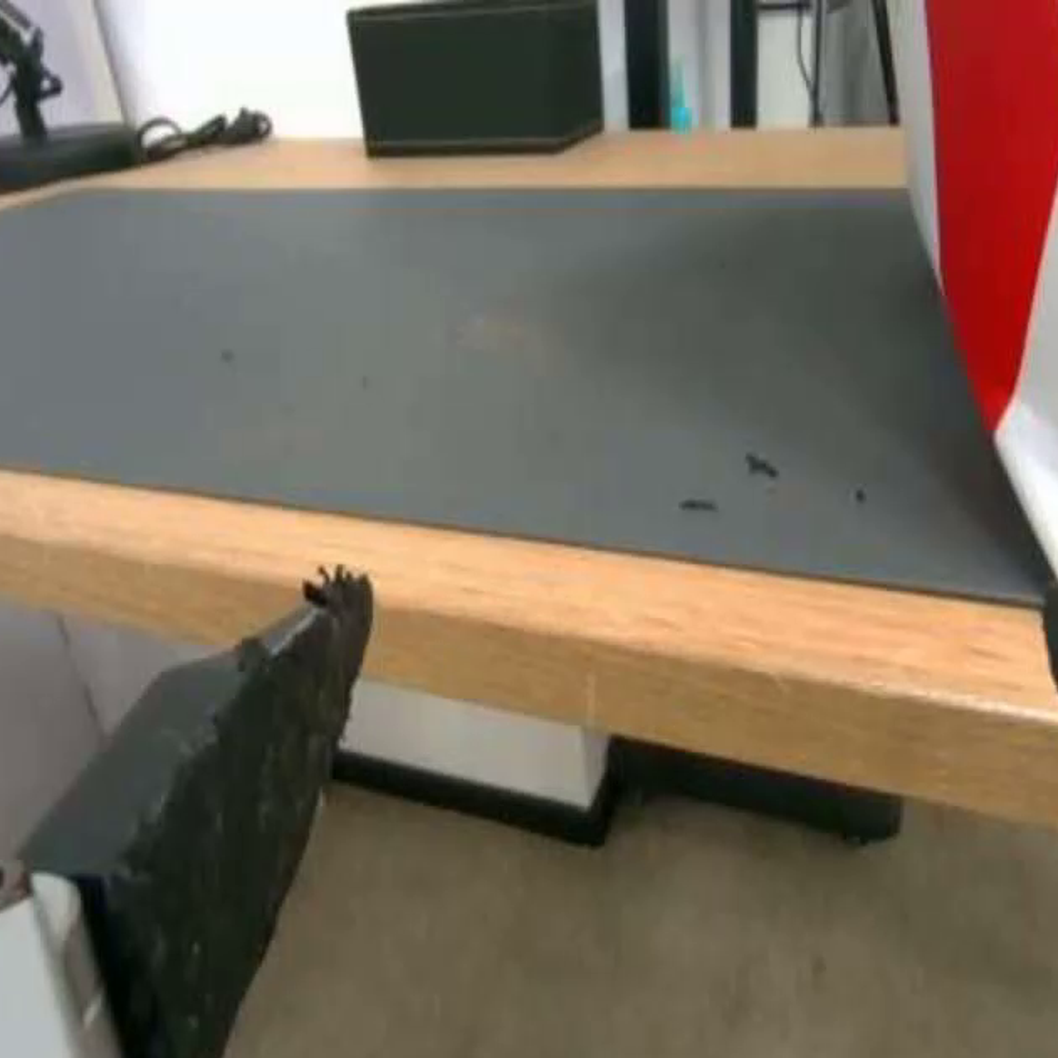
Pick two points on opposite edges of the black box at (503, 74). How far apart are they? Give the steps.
Physical size ≈ 22.8 cm
Edges: (356, 79), (598, 72)
Size in pixels = sqrt((598 - 356)^2 + (79 - 72)^2) = 242 px
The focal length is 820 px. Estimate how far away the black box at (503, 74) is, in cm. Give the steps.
Depth = focal length * physical size / size in pixels = 820 * 22.8 / 242 = 77.3 cm
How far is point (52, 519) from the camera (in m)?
0.288
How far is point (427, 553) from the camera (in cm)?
24.8
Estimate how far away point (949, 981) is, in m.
1.163
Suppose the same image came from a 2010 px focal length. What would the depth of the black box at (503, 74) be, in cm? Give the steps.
Depth = focal length * physical size / size in pixels = 2010 * 22.8 / 242 = 189.4 cm
